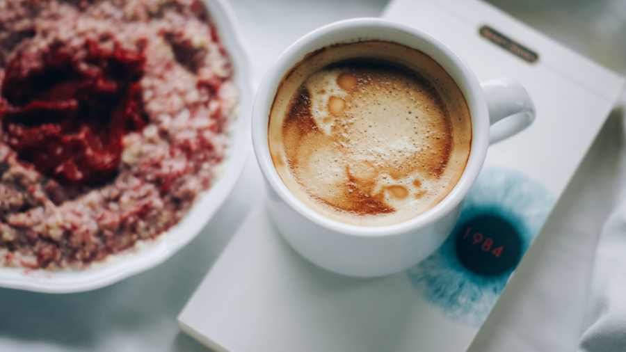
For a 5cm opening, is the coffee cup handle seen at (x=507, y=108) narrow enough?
Yes.
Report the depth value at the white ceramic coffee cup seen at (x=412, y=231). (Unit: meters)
0.362m.
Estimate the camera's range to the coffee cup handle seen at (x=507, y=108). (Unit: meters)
0.377m.
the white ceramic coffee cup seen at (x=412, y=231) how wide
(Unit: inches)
3.7in.
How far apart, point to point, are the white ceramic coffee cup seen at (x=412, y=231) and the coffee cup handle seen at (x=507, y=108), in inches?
2.5in.
